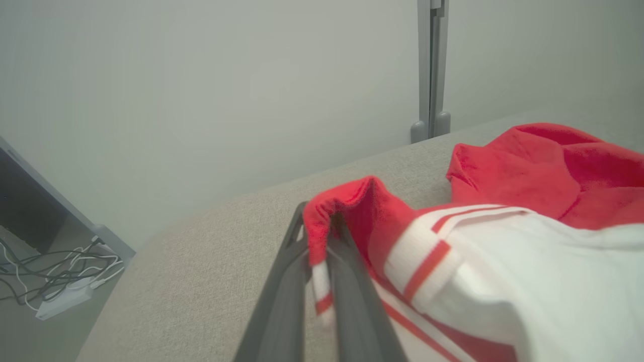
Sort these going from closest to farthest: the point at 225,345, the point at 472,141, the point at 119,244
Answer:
1. the point at 225,345
2. the point at 472,141
3. the point at 119,244

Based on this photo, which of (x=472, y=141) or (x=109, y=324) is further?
(x=472, y=141)

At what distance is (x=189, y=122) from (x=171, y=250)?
1.149 feet

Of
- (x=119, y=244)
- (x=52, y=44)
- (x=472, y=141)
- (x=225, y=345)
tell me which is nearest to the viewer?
(x=225, y=345)

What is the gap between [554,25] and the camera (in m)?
0.558

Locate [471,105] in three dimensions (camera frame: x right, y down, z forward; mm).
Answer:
(407, -238, 664)

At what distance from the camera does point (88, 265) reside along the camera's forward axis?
0.940 metres

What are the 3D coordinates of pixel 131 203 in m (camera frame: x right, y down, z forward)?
(-0.530, 0.029, 0.671)

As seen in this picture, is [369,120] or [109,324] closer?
[109,324]

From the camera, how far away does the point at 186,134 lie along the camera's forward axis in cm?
58.2

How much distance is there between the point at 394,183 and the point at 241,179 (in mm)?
490

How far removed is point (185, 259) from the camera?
30.4 centimetres

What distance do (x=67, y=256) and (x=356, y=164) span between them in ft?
4.474

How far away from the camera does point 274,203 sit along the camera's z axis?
1.129 feet

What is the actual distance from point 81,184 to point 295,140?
565 mm

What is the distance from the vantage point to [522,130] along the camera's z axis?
9.26 inches

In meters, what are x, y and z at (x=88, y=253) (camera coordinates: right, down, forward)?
(-0.977, 0.254, 0.990)

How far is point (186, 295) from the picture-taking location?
256mm

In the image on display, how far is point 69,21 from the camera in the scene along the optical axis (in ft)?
1.370

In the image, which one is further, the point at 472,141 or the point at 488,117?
the point at 488,117

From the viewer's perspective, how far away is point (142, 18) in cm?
43.9

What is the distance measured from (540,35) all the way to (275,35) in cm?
63.1

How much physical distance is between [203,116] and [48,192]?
477mm
